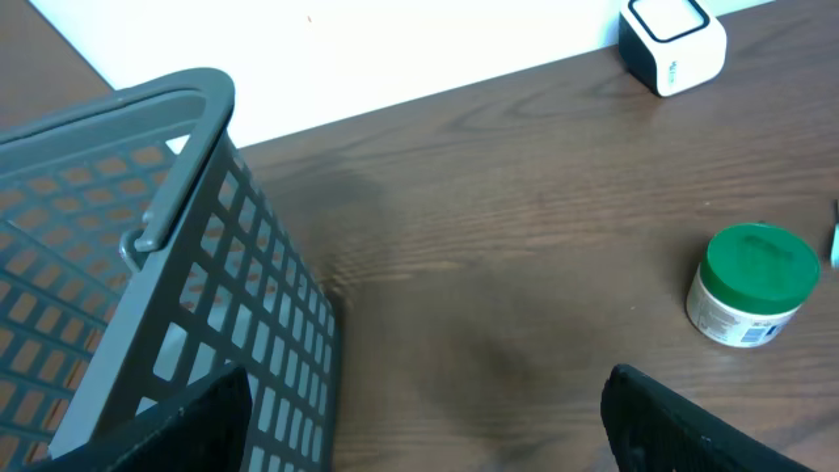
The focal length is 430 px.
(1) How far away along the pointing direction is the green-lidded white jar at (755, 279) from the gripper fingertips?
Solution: About 0.180 meters
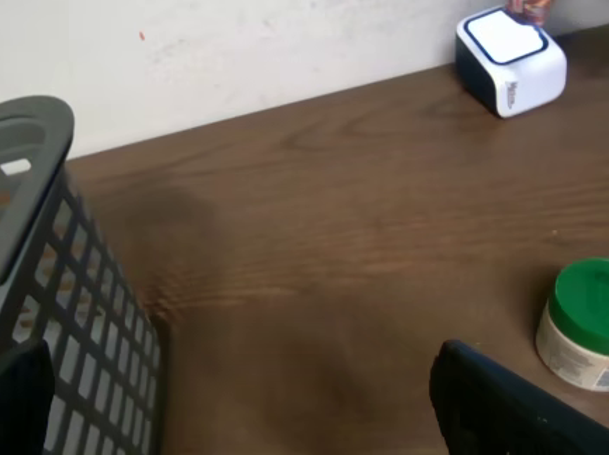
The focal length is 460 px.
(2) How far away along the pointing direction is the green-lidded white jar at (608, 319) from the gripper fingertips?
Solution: About 0.164 meters
